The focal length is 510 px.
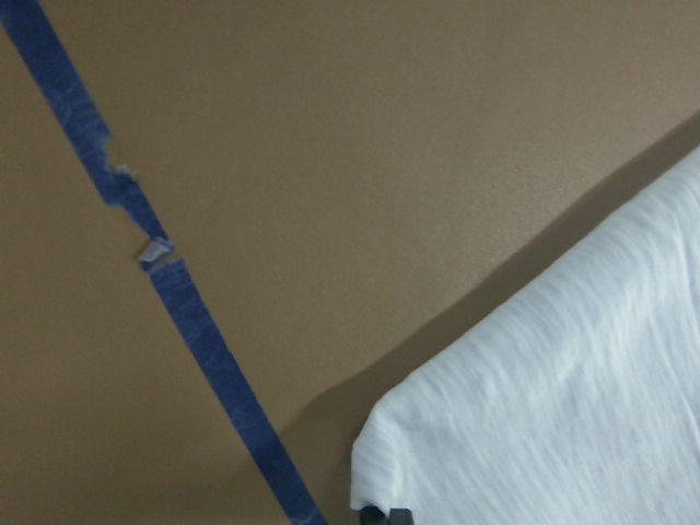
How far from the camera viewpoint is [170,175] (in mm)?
151

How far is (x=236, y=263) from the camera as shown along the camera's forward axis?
0.529ft

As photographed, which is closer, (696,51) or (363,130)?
(363,130)

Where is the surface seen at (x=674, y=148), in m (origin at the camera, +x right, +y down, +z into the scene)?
(0.134, -0.049, 0.210)

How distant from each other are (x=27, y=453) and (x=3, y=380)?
2.4 cm

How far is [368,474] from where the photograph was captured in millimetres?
165

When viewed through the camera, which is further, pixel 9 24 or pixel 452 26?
pixel 452 26

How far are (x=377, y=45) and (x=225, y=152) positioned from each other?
0.060 metres

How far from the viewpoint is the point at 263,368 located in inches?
6.65

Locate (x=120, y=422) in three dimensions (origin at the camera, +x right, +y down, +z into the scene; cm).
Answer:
(-7.2, 4.9, 15.8)

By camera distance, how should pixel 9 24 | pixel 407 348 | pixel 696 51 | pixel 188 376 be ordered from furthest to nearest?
pixel 696 51, pixel 407 348, pixel 188 376, pixel 9 24

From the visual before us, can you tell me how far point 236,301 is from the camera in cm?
16.3

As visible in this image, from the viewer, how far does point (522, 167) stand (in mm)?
188

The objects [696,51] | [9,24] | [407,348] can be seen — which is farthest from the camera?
[696,51]

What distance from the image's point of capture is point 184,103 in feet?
0.489

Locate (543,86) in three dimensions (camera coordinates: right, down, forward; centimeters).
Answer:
(7.0, -6.5, 18.6)

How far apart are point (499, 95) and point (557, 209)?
1.95 inches

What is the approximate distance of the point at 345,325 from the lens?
17.5 cm

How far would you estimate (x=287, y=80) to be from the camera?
15.7 centimetres

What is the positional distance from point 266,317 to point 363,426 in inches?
2.16

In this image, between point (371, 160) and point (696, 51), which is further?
point (696, 51)

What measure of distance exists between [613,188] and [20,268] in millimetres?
209

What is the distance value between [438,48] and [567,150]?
0.065 m
